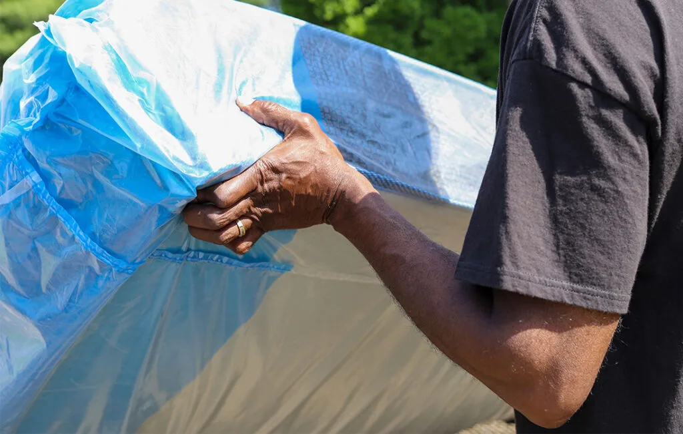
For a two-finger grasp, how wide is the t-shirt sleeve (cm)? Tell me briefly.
22.0cm or so.
